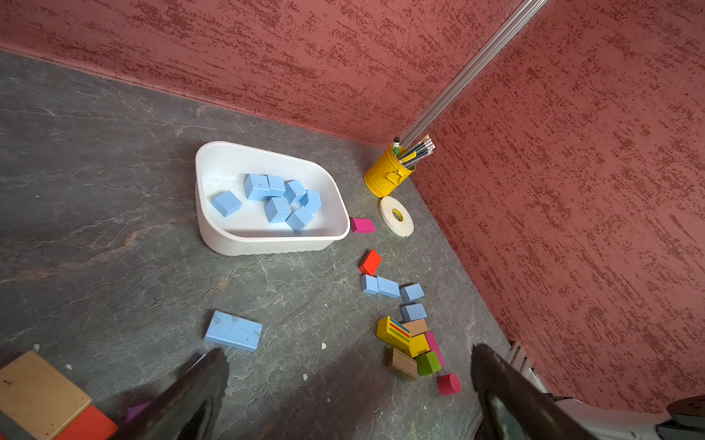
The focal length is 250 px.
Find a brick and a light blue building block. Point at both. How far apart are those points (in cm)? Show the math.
Brick: pixel (400, 362), depth ~ 42.4 cm
Light blue building block: pixel (236, 332), depth ~ 29.7 cm
Difference across the image ~ 24.6 cm
Depth difference = 42.4 - 29.7 = 12.7 cm
Total distance = sqrt(difference across the image**2 + depth difference**2) = sqrt(24.6**2 + 12.7**2) = 27.7 cm
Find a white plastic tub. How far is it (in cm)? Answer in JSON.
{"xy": [253, 228], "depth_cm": 39.9}
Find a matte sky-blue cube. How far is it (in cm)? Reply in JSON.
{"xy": [277, 208], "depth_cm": 41.2}
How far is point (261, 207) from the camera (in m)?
0.43
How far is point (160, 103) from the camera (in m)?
0.42
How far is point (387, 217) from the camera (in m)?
0.66
